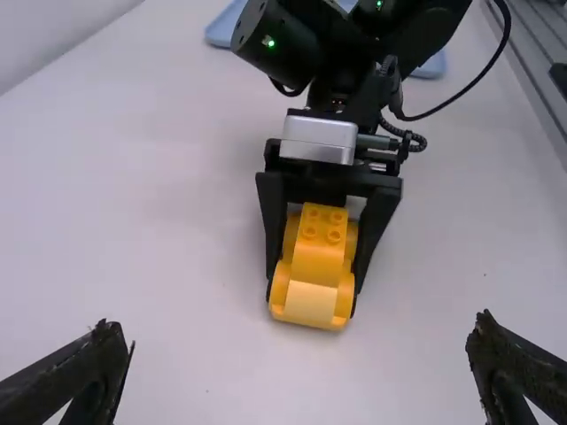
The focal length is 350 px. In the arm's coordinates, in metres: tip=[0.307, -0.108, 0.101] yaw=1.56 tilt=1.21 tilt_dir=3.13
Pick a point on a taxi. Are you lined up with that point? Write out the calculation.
Taxi: at (312, 266)
Where the gripper would land if lowered vertically: below the picture
Offset right in the picture ≈ 0.013 m
Offset up in the picture ≈ 0.093 m
Picture right, in the arm's axes = (cos(yaw), sin(yaw)) = (cos(1.56), sin(1.56)) = (0.011, 1.000)
Picture up, in the arm's axes = (-sin(yaw), cos(yaw)) = (-1.000, 0.011)
Move = offset right · picture right + offset up · picture up = 0.013 · (0.011, 1.000) + 0.093 · (-1.000, 0.011) = (-0.093, 0.014) m
New position = tip + move = (0.307, -0.108) + (-0.093, 0.014) = (0.214, -0.094) m
Length of the move = √((-0.093)² + 0.014²) = 0.094 m
Lined up (within 0.02 m)? 0.094 ≥ 0.02, so no
